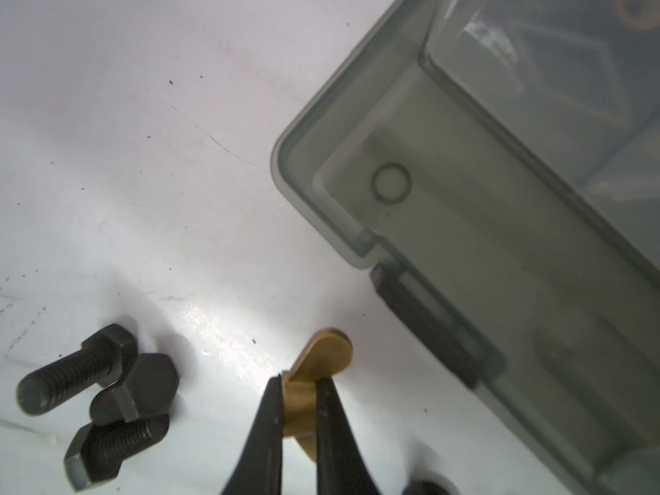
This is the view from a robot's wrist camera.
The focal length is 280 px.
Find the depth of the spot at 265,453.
0.065 m
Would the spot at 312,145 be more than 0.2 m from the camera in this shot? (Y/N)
N
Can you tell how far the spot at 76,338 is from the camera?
0.129 m
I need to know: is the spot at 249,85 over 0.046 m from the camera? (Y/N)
Y
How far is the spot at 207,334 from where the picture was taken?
0.122 m
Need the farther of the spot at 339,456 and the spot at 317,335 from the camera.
The spot at 317,335
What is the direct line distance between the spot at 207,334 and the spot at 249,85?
0.103 m
